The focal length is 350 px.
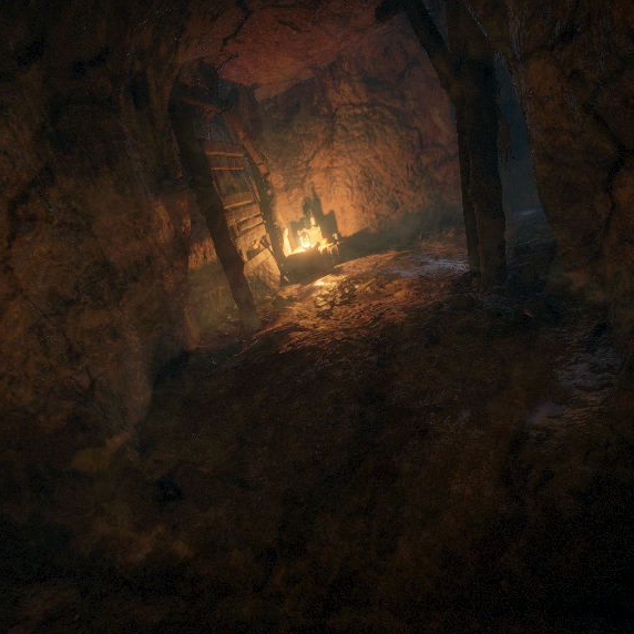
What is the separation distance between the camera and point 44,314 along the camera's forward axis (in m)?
3.40

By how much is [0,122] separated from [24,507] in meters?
3.46

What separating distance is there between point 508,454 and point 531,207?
939 centimetres

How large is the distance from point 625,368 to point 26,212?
207 inches

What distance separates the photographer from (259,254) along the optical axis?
8.02 m

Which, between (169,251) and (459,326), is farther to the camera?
(169,251)

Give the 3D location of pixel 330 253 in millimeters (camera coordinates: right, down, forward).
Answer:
(348, -1639, 9239)

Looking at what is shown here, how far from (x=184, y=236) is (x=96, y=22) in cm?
277

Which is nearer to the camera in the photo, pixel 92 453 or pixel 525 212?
pixel 92 453

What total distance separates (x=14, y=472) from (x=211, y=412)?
6.01 feet

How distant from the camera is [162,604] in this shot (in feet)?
7.22

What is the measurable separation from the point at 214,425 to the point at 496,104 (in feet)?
18.1

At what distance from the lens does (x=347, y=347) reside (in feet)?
15.7

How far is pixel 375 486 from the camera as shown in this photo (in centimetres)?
260

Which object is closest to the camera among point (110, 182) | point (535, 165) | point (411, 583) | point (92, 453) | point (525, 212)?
point (411, 583)

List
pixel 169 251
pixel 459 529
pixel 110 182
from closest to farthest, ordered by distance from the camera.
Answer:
pixel 459 529 < pixel 110 182 < pixel 169 251

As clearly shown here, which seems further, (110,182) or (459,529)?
(110,182)

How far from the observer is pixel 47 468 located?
2794 mm

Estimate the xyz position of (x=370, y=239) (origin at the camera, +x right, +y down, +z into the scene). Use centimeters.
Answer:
(151, -217, 1017)

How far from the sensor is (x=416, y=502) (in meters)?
2.37

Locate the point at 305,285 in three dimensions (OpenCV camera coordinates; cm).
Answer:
(-28, -72, 816)

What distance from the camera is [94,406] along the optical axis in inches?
136

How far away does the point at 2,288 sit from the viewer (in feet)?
9.89
